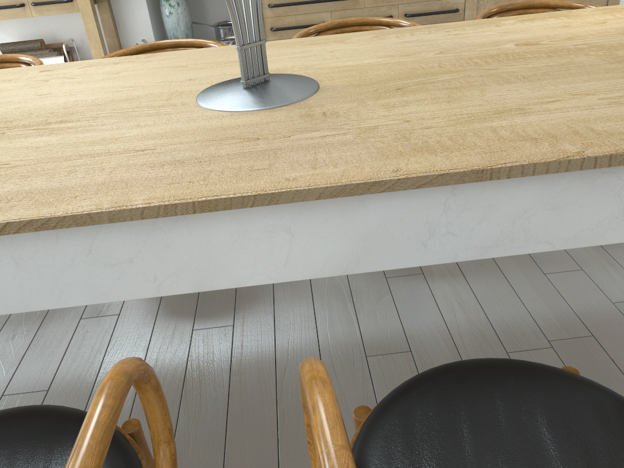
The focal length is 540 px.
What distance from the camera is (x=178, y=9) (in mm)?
4233

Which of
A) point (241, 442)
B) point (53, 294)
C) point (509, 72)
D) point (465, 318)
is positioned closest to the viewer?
point (53, 294)

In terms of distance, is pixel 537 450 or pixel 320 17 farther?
pixel 320 17

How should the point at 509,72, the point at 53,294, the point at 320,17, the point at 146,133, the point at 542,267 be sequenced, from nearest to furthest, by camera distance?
the point at 53,294, the point at 146,133, the point at 509,72, the point at 542,267, the point at 320,17

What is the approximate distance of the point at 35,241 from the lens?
80 cm

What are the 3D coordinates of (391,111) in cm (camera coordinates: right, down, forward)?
(14, -19, 98)

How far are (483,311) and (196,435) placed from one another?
0.93m

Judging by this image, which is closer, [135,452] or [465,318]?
[135,452]

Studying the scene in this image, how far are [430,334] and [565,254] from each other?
25.7 inches

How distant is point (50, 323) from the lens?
5.94 ft

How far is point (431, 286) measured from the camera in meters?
1.81

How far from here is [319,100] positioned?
107 cm

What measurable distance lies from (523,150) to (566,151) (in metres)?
0.06

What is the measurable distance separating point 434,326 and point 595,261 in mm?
667

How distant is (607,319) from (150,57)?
61.0 inches

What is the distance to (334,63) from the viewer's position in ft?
4.34

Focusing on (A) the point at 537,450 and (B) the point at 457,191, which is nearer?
(A) the point at 537,450

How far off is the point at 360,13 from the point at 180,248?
3.44 meters

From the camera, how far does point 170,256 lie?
83cm

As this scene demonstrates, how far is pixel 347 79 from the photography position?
119 cm

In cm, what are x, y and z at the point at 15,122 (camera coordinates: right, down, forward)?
(-61, -20, 112)

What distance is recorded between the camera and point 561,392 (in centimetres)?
78

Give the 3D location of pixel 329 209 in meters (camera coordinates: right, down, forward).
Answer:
(0.03, -0.01, 0.81)
